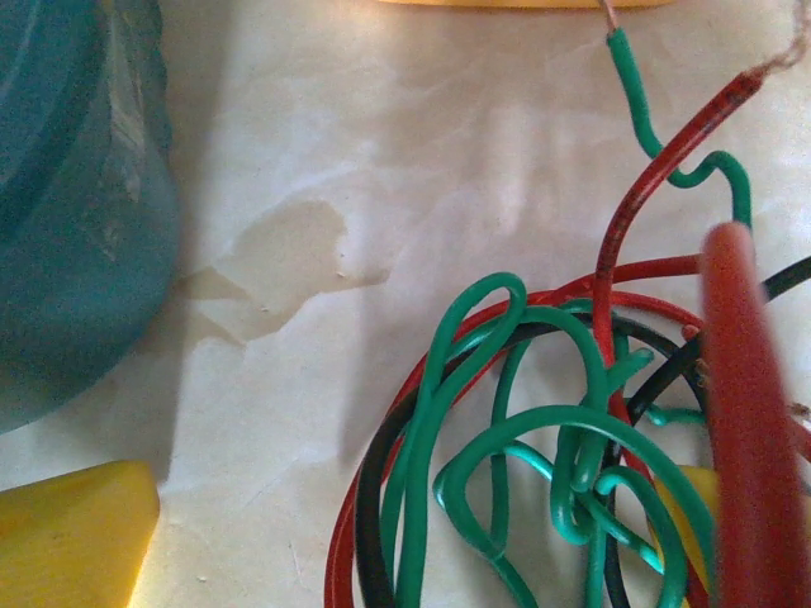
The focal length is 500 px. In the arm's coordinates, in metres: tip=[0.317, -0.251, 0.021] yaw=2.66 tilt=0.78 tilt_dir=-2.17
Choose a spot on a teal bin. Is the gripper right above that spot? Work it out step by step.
Teal bin: pixel (89, 205)
Going straight down, the gripper lands at: (401, 490)
Gap right in the image ≈ -0.045 m
Gap up in the image ≈ 0.035 m
Image right, in the arm's axes = (cos(yaw), sin(yaw)) = (cos(2.66), sin(2.66)) = (-0.886, 0.463)
Image up, in the arm's axes = (-sin(yaw), cos(yaw)) = (-0.463, -0.886)
Move = gap right * image right + gap up * image up = -0.045 * (-0.886, 0.463) + 0.035 * (-0.463, -0.886) = (0.024, -0.052) m
New position = tip + move = (0.317, -0.251) + (0.024, -0.052) = (0.341, -0.303) m
Distance to move = sqrt(0.024^2 + (-0.052)^2) = 0.057 m
Lined up (within 0.02 m)? 0.057 >= 0.02, so no
